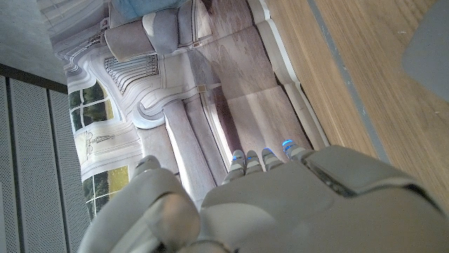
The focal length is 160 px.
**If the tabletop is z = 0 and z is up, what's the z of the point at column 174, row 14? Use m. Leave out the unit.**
0.301

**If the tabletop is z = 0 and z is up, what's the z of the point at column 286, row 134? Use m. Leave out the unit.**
0.094

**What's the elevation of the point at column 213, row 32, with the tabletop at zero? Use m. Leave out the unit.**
0.193

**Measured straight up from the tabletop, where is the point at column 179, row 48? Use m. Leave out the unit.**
0.318

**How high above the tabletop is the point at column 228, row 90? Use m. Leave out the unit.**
0.199

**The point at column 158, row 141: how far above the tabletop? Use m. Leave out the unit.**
0.474

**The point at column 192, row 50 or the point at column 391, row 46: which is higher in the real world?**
point at column 192, row 50

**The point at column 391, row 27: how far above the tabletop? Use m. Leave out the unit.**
0.000

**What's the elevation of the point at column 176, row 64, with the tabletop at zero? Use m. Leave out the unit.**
0.338

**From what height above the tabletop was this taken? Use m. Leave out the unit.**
0.175

